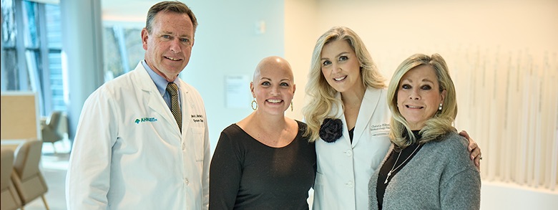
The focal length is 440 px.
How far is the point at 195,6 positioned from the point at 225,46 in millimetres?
645

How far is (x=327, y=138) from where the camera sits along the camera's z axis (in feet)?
6.70

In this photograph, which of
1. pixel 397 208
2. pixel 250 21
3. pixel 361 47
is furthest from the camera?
pixel 250 21

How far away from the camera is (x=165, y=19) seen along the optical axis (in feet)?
6.14

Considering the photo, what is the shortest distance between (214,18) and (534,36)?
3.28 meters

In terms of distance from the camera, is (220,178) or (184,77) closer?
(220,178)

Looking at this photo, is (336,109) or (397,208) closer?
(397,208)

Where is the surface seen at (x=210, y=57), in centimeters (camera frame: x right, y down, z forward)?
(-80, -55, 515)

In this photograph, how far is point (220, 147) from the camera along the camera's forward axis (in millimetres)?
1834

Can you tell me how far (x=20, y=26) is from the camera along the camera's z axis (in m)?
2.37

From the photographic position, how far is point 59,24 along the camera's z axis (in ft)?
9.20

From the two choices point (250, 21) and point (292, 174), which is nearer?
point (292, 174)

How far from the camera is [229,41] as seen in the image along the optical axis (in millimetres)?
4992

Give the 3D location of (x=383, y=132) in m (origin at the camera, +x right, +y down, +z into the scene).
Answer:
(0.49, 0.13, 2.06)

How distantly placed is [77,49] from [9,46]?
1121 mm

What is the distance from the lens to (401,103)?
183 centimetres

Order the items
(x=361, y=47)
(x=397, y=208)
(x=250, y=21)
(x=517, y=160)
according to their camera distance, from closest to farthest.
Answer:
(x=397, y=208) → (x=361, y=47) → (x=517, y=160) → (x=250, y=21)

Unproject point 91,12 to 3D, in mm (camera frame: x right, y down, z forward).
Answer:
(-1489, -734, 3494)

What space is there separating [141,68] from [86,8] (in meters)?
1.85

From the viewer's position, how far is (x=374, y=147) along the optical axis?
203 centimetres

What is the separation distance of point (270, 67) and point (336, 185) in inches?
25.2

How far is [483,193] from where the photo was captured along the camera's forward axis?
4.11 metres

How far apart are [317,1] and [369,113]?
335 cm
